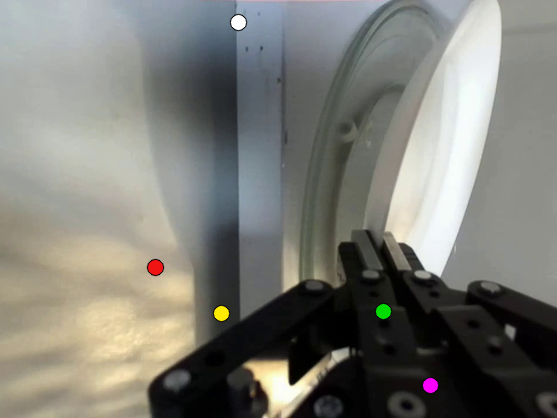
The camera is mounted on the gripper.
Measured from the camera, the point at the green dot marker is 9.9 cm away.
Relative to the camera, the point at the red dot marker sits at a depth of 17.9 cm.
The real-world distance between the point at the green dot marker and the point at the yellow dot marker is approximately 13.5 cm.
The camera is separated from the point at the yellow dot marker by 21.7 cm.
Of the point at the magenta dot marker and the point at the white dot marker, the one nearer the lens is the point at the magenta dot marker.
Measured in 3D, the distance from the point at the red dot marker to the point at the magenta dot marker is 13.4 cm.
